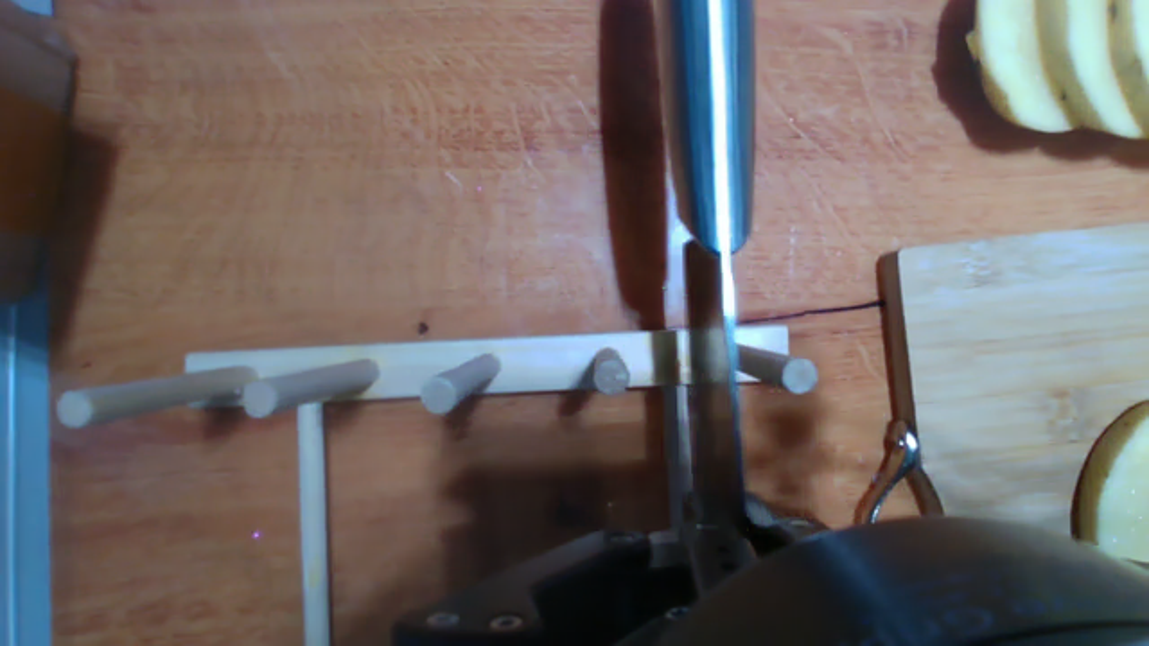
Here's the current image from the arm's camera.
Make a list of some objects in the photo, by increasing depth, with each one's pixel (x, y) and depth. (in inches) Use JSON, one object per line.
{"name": "potato slice", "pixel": [1074, 34], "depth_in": 10.6}
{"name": "potato slice", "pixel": [1004, 42], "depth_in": 10.8}
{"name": "brown cardboard box", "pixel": [36, 67], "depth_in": 10.9}
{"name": "wooden cutting board", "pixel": [1009, 356], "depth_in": 11.2}
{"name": "light blue plastic tray", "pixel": [24, 327], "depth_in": 12.0}

